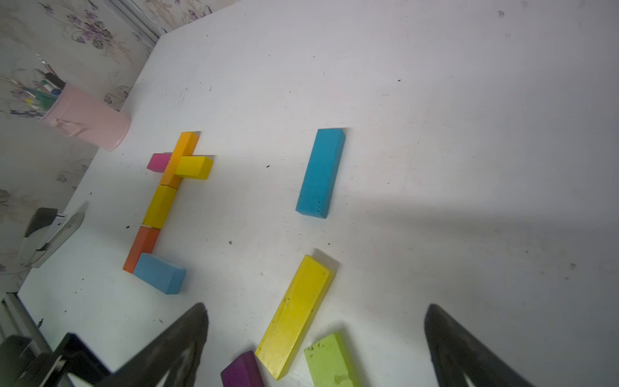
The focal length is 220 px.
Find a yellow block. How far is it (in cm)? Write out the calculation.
Position in the image: (306, 292)
Edges: (277, 309), (309, 326)
Size in pixels = sqrt((309 - 277)^2 + (326 - 309)^2) = 36 px
True size: about 3.1 cm
Depth = focal length * true size / size in pixels = 220 * 3.1 / 36 = 18.9 cm
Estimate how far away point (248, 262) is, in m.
0.238
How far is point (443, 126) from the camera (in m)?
0.198
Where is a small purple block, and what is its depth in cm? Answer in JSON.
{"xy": [241, 374], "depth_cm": 18.8}
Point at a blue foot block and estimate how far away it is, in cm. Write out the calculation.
Position in the image: (317, 188)
Edges: (310, 215), (331, 128)
Size in pixels = sqrt((331 - 310)^2 + (215 - 128)^2) = 89 px
True size: about 9.1 cm
Depth = focal length * true size / size in pixels = 220 * 9.1 / 89 = 22.5 cm
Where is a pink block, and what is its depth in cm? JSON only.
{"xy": [160, 159], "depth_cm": 38.2}
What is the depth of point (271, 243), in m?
0.234
